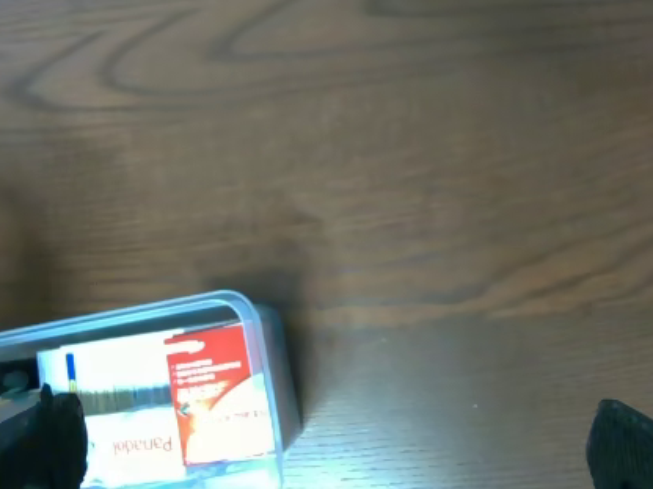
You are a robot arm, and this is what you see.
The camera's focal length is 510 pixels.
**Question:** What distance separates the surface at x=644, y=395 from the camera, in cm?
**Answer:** 34.2 cm.

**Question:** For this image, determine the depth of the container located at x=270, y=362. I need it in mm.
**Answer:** 339 mm.

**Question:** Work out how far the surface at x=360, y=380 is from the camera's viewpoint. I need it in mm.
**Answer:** 384 mm.

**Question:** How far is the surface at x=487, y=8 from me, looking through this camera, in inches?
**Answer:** 15.3 in.

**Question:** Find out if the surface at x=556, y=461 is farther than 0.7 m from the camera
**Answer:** No.

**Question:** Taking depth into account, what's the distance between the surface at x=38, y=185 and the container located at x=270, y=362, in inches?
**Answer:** 11.1 in.

